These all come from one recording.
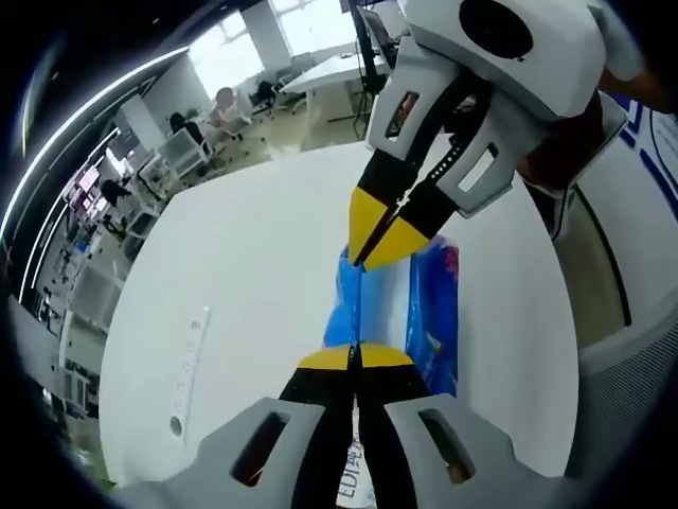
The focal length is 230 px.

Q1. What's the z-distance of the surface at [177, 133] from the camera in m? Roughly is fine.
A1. approximately 1.7 m

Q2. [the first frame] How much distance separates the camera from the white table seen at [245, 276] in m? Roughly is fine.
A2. approximately 0.4 m

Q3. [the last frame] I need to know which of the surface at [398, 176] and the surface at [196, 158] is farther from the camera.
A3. the surface at [196, 158]

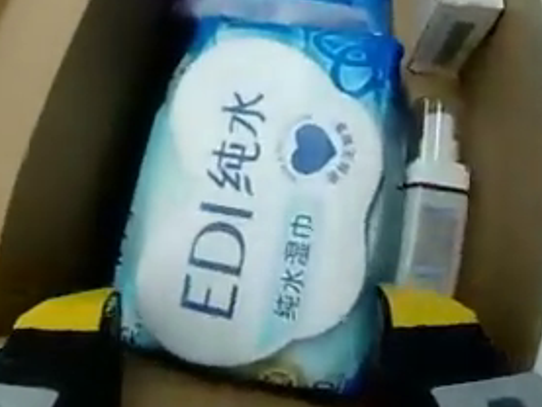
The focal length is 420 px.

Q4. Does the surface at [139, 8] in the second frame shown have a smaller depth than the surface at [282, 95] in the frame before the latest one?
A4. yep

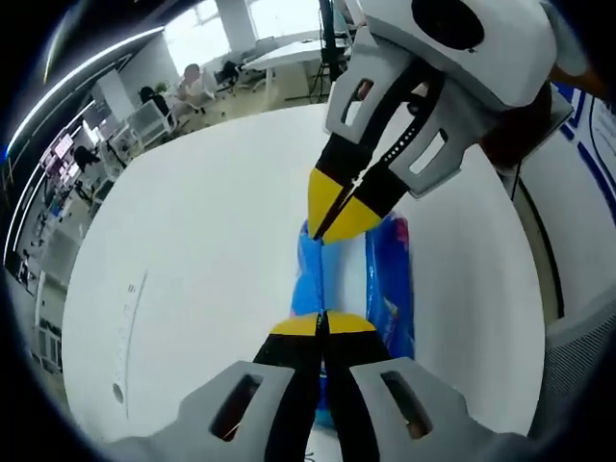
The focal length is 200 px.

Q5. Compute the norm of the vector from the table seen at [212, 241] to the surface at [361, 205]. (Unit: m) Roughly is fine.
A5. approximately 0.2 m

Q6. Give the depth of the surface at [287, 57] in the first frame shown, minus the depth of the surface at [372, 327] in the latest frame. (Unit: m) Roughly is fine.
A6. 3.0 m

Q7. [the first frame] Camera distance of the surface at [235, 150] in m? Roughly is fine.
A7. approximately 2.8 m

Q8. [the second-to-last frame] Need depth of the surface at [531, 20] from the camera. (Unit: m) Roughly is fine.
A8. approximately 0.1 m

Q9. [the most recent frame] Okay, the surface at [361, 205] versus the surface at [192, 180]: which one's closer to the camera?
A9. the surface at [361, 205]

